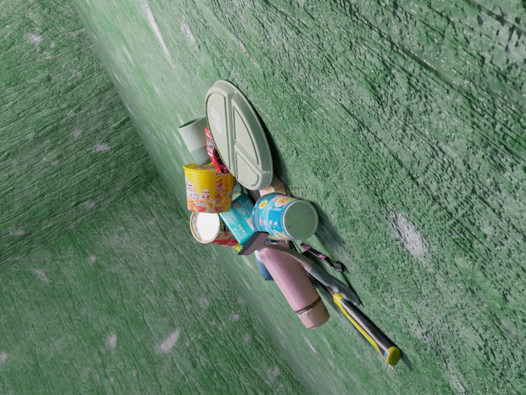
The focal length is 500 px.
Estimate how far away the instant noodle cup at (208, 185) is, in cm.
125.6
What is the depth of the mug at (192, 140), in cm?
124.5
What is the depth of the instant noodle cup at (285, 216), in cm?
92.0
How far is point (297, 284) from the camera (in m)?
1.047
